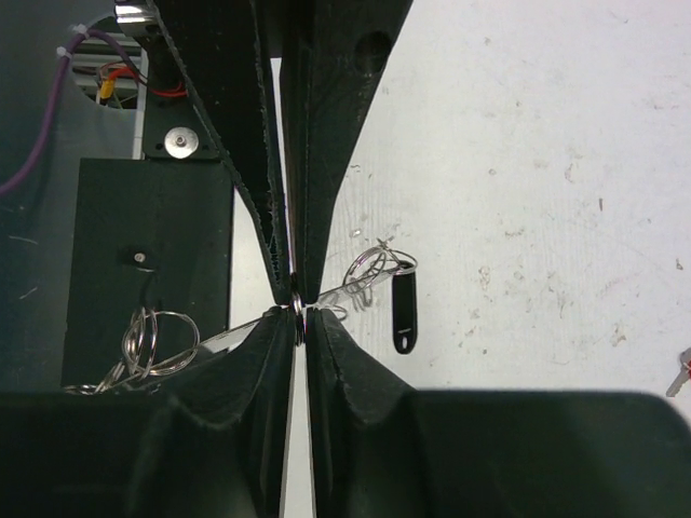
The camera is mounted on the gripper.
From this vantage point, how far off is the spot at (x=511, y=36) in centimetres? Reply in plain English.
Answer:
The depth is 48.1 centimetres.
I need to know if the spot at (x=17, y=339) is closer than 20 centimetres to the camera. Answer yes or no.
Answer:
No.
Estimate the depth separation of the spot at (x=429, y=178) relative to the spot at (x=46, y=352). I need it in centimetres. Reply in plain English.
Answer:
My estimate is 7.8 centimetres.
